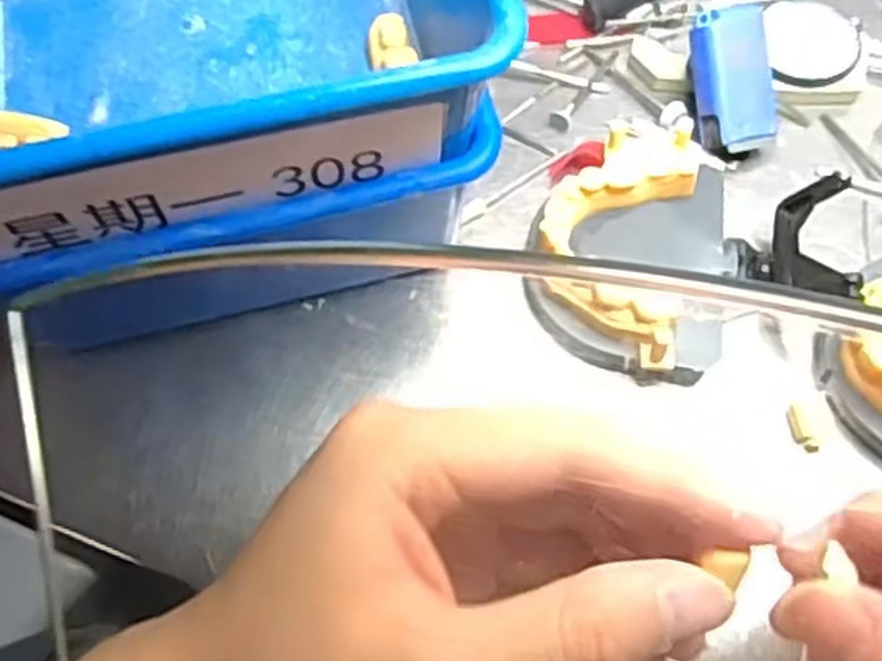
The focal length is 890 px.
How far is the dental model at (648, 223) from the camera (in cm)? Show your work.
Edge pixels: (639, 130), (639, 381)
Actual span ≈ 7.8 cm
Span in pixels = 381 - 130 = 251 px
Distance = focal length × actual span / span in pixels = 890 × 7.8 / 251 = 27.7 cm
